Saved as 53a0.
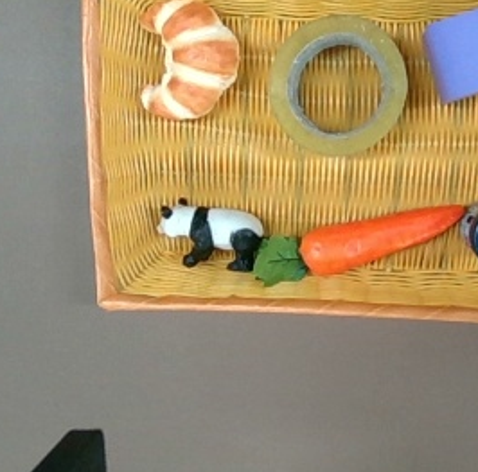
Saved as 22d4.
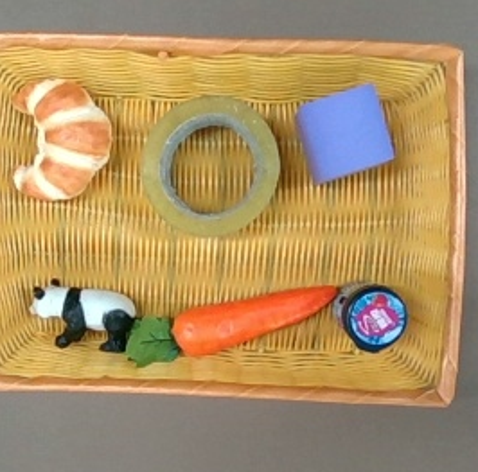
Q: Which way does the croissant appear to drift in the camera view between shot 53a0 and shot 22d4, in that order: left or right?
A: left
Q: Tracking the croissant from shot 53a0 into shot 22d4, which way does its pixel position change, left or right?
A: left
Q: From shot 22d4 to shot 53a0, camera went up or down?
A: down
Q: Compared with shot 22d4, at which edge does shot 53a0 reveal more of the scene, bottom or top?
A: bottom
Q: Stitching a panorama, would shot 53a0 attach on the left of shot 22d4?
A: yes
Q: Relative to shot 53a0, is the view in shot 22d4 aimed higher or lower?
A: higher
